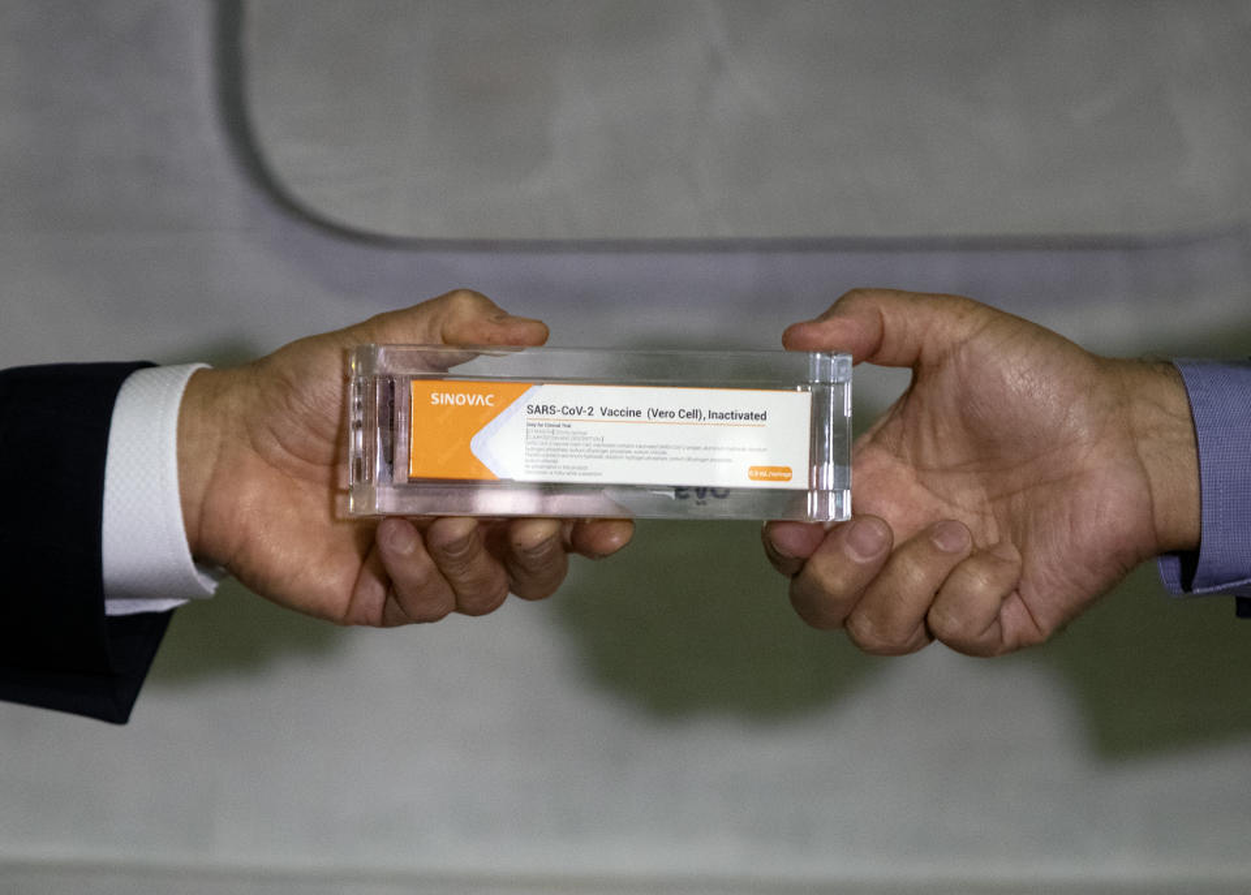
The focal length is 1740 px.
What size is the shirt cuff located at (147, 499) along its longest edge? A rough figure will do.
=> 3 in
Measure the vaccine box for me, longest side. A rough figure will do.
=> 6 in
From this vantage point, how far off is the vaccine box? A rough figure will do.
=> 22 in
